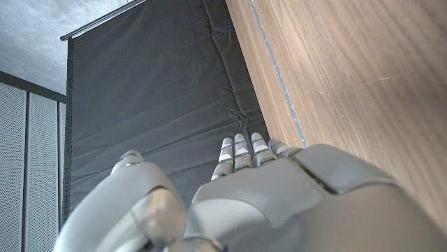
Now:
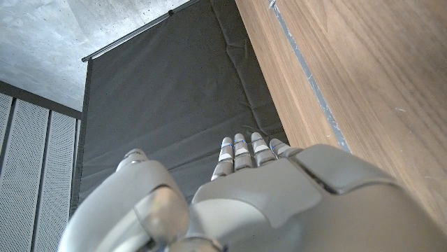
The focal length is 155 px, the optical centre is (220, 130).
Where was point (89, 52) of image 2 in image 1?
[68, 30]
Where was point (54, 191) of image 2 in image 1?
[40, 173]
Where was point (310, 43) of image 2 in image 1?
[274, 37]
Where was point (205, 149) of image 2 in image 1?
[191, 129]
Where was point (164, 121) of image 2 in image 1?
[152, 103]
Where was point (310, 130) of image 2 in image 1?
[277, 111]
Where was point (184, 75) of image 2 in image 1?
[170, 59]
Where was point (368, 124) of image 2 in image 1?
[307, 104]
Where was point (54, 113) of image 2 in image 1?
[32, 94]
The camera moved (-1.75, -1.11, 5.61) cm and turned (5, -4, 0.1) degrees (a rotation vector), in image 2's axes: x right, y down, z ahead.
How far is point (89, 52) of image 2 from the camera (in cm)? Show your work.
Match in image 1: (68, 30)
Lens distortion: small, but non-square pixels can throw off triangulation
Estimated depth ≈ 98.7 cm
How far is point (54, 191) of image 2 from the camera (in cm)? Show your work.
Match in image 1: (40, 173)
Lens distortion: small, but non-square pixels can throw off triangulation
Estimated depth ≈ 109.5 cm
